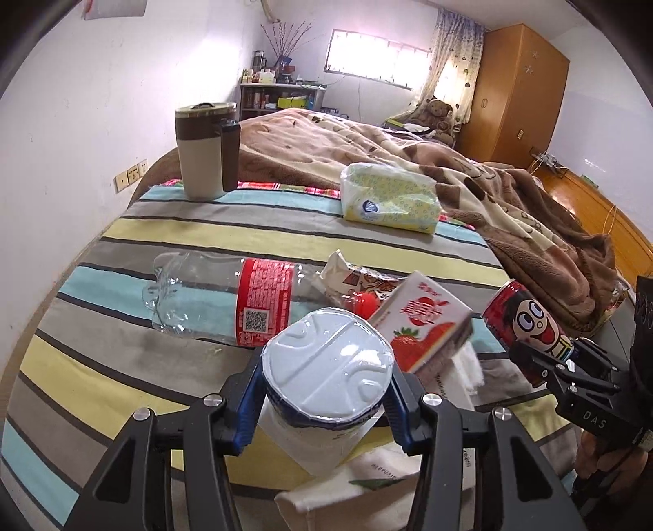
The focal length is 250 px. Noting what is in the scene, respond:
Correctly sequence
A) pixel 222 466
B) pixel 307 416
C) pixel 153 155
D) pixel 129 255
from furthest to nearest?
pixel 153 155
pixel 129 255
pixel 307 416
pixel 222 466

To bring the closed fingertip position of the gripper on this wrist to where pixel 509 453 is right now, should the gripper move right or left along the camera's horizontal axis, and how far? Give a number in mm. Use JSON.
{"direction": "right", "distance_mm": 53}

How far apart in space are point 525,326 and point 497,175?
105.5 cm

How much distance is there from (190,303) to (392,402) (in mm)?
122

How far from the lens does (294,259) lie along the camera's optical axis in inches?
9.66

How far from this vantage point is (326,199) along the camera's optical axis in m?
0.350

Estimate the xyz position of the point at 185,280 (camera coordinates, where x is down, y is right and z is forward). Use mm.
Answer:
(-4, -84, 135)

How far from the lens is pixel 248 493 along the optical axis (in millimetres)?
101

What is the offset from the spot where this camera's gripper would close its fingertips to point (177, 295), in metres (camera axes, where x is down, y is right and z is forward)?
(-0.029, -0.089, 0.003)

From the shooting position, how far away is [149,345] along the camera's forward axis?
152 millimetres

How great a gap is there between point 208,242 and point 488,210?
0.718 metres

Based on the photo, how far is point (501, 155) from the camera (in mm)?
1393

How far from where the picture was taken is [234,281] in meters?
0.137

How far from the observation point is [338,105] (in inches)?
79.83

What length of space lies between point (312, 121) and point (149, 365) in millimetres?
1292

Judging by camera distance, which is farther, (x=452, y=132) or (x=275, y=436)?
(x=452, y=132)

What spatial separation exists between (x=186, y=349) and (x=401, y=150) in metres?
0.987

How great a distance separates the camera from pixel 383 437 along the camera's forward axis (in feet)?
0.453

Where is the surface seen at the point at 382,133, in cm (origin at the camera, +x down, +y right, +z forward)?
(-71.3, 27.0, 99.1)

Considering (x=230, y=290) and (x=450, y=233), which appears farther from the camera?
(x=450, y=233)

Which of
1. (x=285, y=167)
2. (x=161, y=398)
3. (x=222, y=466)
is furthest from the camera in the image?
(x=285, y=167)

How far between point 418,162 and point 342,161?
0.299 m

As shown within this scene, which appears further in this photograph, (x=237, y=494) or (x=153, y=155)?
(x=153, y=155)

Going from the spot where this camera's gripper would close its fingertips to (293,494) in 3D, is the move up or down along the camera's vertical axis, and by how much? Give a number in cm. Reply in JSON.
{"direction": "down", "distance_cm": 8.0}

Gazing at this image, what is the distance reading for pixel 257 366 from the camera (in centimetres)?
9.7

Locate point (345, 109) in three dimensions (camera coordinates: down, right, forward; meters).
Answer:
(-1.767, 0.217, 2.045)

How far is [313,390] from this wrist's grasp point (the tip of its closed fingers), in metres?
0.049
